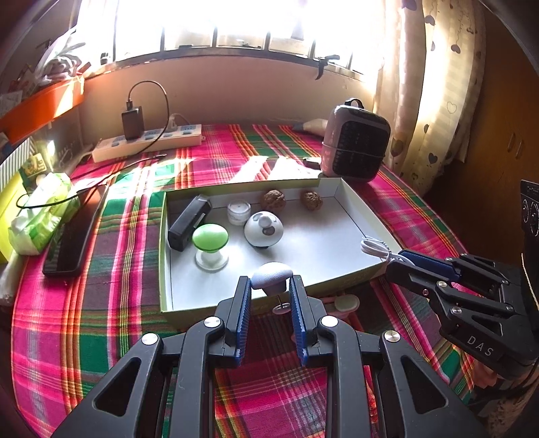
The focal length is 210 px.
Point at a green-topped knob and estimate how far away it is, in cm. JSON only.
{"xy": [210, 238], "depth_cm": 17.8}
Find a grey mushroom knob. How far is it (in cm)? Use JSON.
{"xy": [270, 277], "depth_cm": 11.3}
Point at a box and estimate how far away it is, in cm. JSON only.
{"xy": [320, 242], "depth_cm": 23.6}
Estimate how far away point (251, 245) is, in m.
0.219
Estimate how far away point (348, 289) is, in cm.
19.6
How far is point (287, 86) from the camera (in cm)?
48.3
